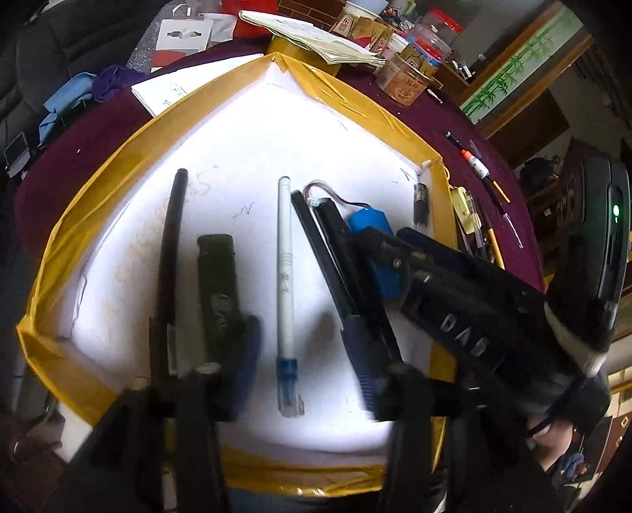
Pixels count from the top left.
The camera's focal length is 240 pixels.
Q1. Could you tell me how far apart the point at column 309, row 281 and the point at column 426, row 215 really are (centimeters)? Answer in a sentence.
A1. Between the point at column 309, row 281 and the point at column 426, row 215, the distance is 15.1 centimeters.

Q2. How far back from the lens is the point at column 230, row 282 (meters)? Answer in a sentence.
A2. Relative to the camera, the point at column 230, row 282 sits at a depth of 0.119 meters.

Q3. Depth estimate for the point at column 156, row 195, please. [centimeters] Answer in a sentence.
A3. The point at column 156, row 195 is at a depth of 12.6 centimeters.

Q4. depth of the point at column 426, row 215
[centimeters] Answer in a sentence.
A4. Relative to the camera, the point at column 426, row 215 sits at a depth of 22.1 centimeters.

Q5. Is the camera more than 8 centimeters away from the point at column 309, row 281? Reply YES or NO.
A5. YES.

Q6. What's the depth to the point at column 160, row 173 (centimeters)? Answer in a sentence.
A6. The point at column 160, row 173 appears at a camera distance of 13.1 centimeters.

